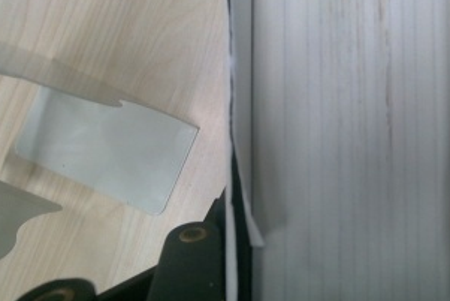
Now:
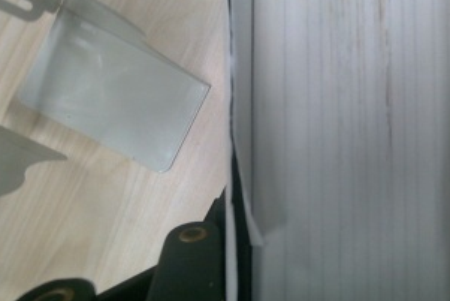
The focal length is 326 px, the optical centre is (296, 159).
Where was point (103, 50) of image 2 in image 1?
[93, 99]
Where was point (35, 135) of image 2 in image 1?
[31, 186]
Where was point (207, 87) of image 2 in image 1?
[195, 130]
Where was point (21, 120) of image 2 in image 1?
[18, 172]
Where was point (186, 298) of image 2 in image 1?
on the gripper
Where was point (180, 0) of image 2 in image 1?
[165, 46]
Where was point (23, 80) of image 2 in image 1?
[18, 132]
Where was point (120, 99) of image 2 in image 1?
[111, 146]
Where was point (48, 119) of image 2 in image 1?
[44, 168]
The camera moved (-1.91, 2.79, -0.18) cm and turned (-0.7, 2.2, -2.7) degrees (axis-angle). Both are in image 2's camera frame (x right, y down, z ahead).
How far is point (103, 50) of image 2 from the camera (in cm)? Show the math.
In image 1: (93, 99)
Lens distortion: small
With the camera's turn undone = (93, 99) rotated by (0.7, -2.2, 2.7) degrees = (78, 83)
Parallax in y = 83 - 50 = 33 px
Pixels from centre = 83 - 159 = -76 px
Depth = (focal length * move down - pixels from centre * move ahead) / parallax = (326 * 2.79 - (-76) * (-0.18)) / 33 = (909.54 - 13.68) / 33 = 895.86 / 33 = 27.1 cm
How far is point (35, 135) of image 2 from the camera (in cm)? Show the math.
In image 1: (31, 186)
Lens distortion: small
With the camera's turn undone = (31, 186) rotated by (0.7, -2.2, 2.7) degrees = (9, 170)
Parallax in y = 170 - 135 = 35 px
Pixels from centre = 170 - 159 = 11 px
Depth = (focal length * move down - pixels from centre * move ahead) / parallax = (326 * 2.79 - 11 * (-0.18)) / 35 = (909.54 - (-1.98)) / 35 = 911.52 / 35 = 26.0 cm
